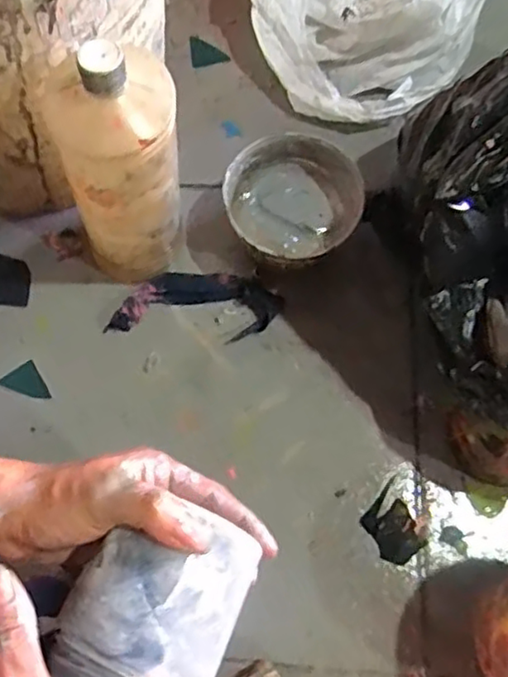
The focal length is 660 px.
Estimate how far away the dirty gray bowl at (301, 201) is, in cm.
56.6
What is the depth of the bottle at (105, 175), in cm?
48.8
